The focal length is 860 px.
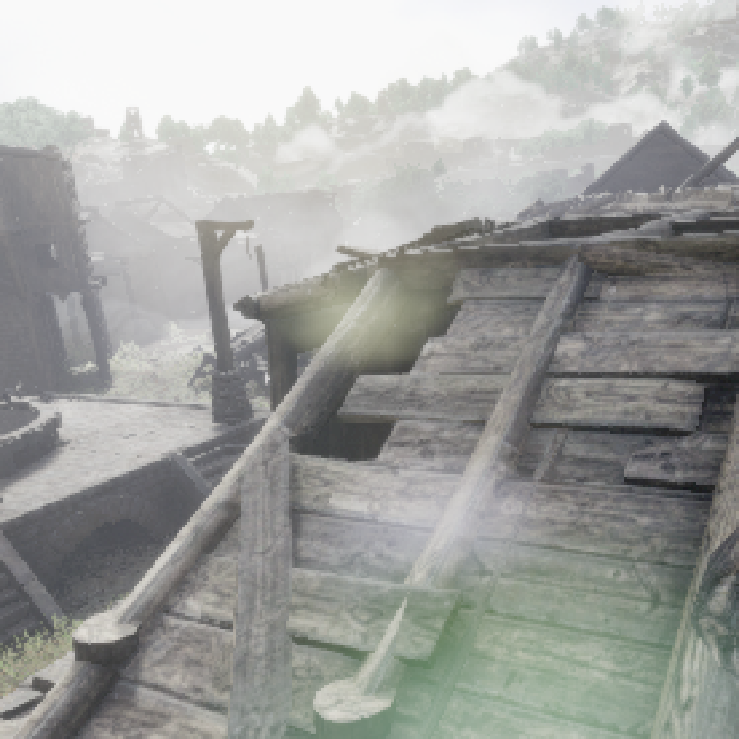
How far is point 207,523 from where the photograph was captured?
7847 mm

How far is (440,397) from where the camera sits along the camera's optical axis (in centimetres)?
813

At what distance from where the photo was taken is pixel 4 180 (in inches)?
1332

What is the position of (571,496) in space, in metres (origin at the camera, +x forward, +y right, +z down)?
(6.55, 1.58, 1.00)

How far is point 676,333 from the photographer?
7.43 m

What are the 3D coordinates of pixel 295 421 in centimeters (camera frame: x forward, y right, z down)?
(870, -73, 55)

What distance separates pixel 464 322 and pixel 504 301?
0.48 metres

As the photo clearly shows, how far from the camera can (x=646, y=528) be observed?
605 cm

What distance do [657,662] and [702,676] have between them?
20.5 inches

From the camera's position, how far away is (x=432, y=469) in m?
7.40

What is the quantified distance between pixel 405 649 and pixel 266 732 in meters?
1.11

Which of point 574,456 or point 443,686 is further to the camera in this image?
point 574,456

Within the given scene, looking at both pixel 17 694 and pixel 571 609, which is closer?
pixel 571 609

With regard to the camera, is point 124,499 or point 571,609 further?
point 124,499

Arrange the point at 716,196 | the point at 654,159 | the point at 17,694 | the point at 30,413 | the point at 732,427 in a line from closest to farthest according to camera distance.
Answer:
the point at 732,427, the point at 17,694, the point at 30,413, the point at 716,196, the point at 654,159

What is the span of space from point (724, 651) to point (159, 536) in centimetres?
1458

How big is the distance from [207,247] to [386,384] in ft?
41.0

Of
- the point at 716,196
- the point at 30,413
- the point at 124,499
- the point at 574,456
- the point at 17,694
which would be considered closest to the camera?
the point at 574,456

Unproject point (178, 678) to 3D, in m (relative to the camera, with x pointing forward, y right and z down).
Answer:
(6.60, -1.47, 2.41)

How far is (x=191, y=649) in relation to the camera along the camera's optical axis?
6781 millimetres

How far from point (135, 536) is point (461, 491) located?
12.8m

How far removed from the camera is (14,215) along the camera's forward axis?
34040mm

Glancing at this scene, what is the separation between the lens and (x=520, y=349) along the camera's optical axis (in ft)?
26.8
